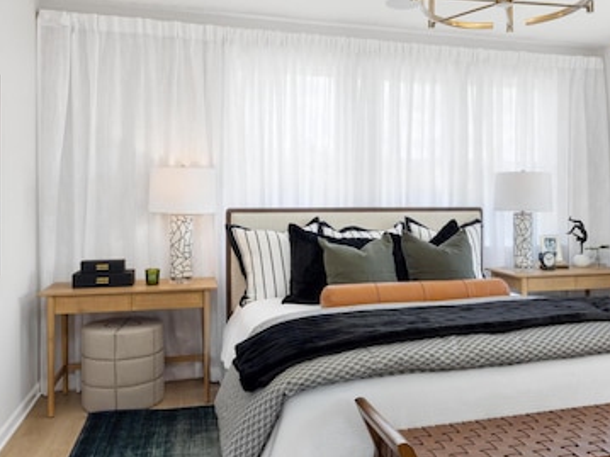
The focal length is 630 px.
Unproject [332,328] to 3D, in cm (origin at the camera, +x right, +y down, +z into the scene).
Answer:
(11, 40, 252)

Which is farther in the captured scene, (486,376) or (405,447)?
(486,376)

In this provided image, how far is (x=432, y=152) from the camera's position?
4730 mm

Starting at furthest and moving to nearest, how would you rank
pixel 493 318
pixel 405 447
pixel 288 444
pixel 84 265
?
pixel 84 265, pixel 493 318, pixel 288 444, pixel 405 447

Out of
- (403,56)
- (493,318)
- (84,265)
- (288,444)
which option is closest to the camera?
(288,444)

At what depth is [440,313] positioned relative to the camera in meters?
2.79

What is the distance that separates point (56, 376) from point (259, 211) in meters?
1.66

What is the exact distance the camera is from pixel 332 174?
15.1 ft

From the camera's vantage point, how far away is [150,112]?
4385 millimetres

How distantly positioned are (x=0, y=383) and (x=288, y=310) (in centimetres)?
148

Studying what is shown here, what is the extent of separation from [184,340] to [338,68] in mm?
2206

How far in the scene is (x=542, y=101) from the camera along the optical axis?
4.93 m

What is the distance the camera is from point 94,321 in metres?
4.20

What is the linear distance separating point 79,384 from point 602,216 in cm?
414

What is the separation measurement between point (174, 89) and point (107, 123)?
0.48 m

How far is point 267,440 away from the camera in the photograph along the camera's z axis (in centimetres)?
212

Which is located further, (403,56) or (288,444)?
(403,56)

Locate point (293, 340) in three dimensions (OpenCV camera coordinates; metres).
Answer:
(-0.04, 0.42, 2.40)

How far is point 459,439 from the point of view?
6.35 ft

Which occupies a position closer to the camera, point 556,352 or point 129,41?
point 556,352

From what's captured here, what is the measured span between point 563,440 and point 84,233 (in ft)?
11.0

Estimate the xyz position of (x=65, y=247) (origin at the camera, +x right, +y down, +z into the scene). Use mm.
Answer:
(-1535, 124, 4315)

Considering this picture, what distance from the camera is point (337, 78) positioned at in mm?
4590
